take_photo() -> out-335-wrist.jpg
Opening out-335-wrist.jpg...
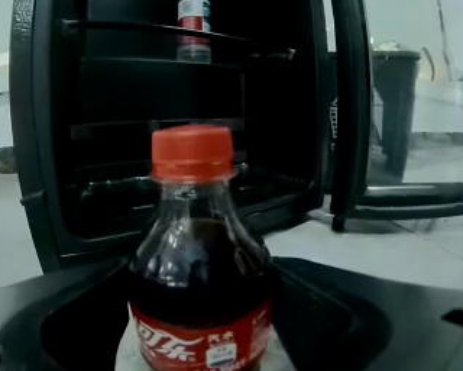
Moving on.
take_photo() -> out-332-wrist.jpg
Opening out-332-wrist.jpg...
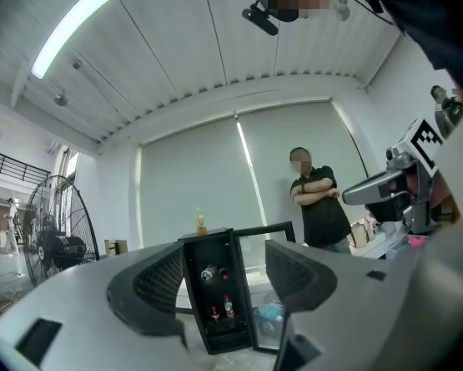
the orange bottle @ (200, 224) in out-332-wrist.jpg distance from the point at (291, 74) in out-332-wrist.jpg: 96.2 in
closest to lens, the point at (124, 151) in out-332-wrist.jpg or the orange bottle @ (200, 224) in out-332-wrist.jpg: the orange bottle @ (200, 224) in out-332-wrist.jpg
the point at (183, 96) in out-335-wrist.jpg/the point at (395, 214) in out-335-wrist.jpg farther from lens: the point at (183, 96) in out-335-wrist.jpg
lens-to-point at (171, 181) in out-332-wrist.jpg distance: 68.2 in
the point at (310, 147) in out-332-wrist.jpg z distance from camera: 61.3 in
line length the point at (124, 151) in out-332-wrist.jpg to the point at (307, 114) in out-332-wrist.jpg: 124.2 in
